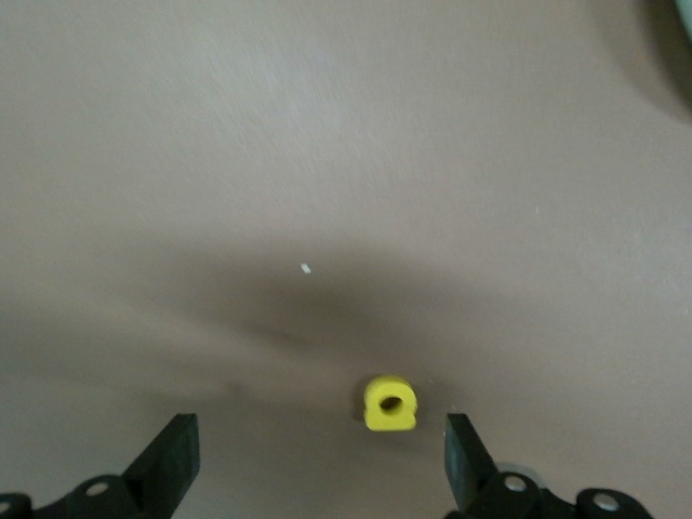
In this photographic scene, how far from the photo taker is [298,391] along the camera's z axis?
20.4 cm

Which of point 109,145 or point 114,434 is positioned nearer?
point 109,145

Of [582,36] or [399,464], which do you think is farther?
[399,464]

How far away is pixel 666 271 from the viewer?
0.679ft

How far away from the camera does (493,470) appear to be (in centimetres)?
11.4

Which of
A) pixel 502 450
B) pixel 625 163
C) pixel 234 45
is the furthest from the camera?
pixel 502 450

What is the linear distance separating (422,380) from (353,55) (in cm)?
15.4

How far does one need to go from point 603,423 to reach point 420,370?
0.345 feet

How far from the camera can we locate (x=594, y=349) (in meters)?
0.21

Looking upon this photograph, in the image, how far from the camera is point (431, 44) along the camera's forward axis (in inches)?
7.17

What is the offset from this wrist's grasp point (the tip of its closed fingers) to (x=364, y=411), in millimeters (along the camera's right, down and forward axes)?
(18, 10, 40)

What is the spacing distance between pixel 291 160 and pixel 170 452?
0.401 feet

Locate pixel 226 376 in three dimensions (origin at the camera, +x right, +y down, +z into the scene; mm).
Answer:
(-59, 54, 200)

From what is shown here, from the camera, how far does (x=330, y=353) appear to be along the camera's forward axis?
0.662ft

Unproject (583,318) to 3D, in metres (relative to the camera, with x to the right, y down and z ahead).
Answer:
(0.117, 0.027, 0.208)

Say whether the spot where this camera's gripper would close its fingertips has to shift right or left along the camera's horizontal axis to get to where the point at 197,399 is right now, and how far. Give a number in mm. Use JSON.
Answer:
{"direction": "left", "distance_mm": 63}

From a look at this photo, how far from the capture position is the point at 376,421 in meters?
0.20

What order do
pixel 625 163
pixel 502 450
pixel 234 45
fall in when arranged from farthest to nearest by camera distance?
pixel 502 450 → pixel 625 163 → pixel 234 45

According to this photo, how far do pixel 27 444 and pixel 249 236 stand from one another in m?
0.14

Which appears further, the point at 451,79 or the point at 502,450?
the point at 502,450

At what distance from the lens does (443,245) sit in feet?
0.65

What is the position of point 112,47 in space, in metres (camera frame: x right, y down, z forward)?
(-0.098, -0.090, 0.173)

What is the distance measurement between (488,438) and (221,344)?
0.472 feet

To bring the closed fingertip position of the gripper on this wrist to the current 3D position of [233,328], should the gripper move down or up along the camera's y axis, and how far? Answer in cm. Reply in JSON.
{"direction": "up", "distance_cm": 3.2}

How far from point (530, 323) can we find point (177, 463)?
0.544ft

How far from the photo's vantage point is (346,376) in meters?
0.20

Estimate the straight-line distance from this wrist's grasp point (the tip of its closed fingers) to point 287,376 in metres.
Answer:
0.04
